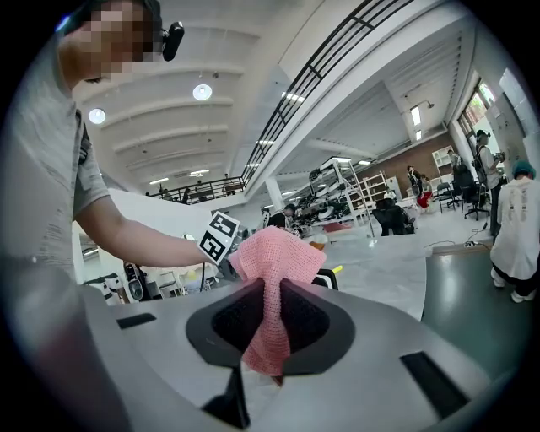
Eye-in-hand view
Between the spot at pixel column 270, row 105 and the pink cloth seen at column 275, row 249, the one that comes first in depth is the pink cloth seen at column 275, row 249.
In the real scene, the pink cloth seen at column 275, row 249 and the spot at pixel column 198, row 191 are separated by 6.32 meters, point to point.
The spot at pixel column 213, row 150 is farther from the camera than the spot at pixel column 315, row 155 by 2.56 meters.
Seen from the camera, of the spot at pixel column 353, row 127 and the spot at pixel column 216, row 122 the further one is the spot at pixel column 216, row 122.
